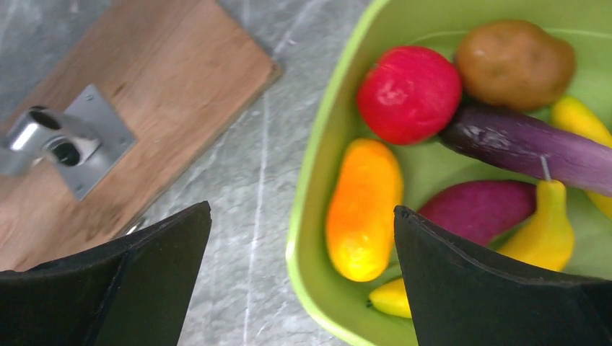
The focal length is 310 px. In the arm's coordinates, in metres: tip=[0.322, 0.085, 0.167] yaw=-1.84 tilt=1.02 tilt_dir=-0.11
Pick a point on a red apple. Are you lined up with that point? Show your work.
Red apple: pixel (408, 94)
Spot straight below the gripper: (337, 211)
Offset right in the picture ≈ 0.057 m
Offset up in the picture ≈ 0.084 m
Picture right, in the arm's axes = (cos(yaw), sin(yaw)) = (cos(-1.84), sin(-1.84)) = (-0.266, -0.964)
Picture up, in the arm's axes = (-sin(yaw), cos(yaw)) = (0.964, -0.266)
Move = offset right × picture right + offset up × picture up = 0.057 × (-0.266, -0.964) + 0.084 × (0.964, -0.266) = (0.066, -0.077) m
New position = tip + move = (0.322, 0.085) + (0.066, -0.077) = (0.388, 0.008) m
Distance to move = √(0.066² + (-0.077)²) = 0.101 m
Lined up (within 0.02 m)? 0.101 ≥ 0.02, so no
